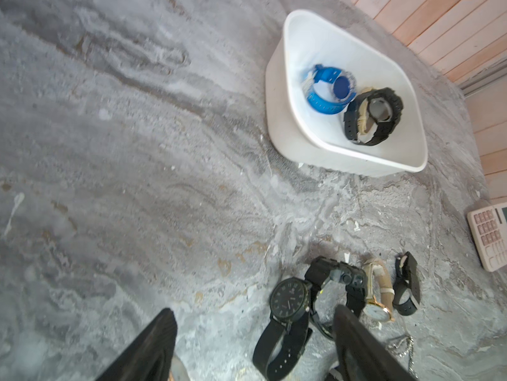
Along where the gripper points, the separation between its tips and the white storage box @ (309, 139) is 0.14 m.
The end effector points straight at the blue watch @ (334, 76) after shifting 0.12 m right and 0.09 m up.
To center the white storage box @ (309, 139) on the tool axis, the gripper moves 0.05 m right and 0.04 m up.
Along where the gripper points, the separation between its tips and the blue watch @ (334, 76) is 0.28 m.
